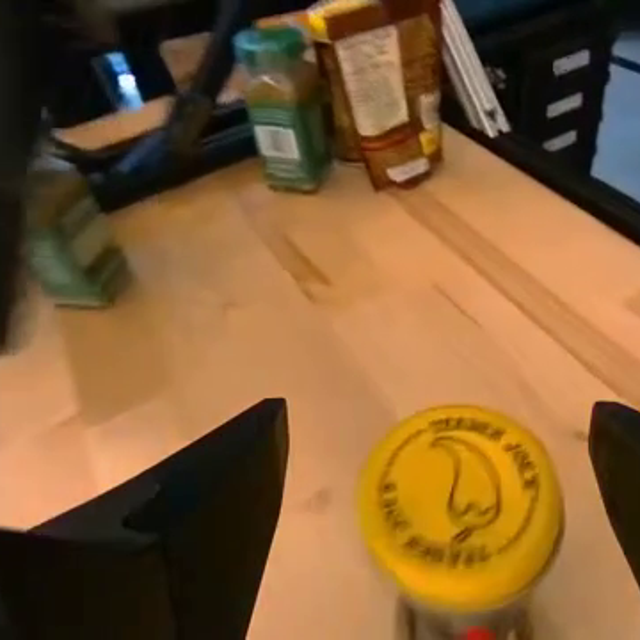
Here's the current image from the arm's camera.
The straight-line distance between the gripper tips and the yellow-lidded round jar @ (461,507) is 1.3in.
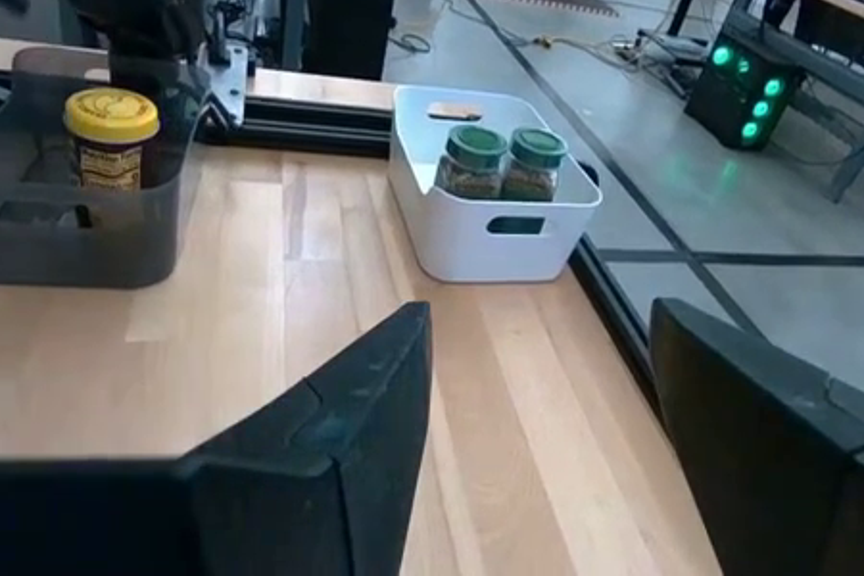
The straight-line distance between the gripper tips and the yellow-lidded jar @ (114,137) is 13.4in.
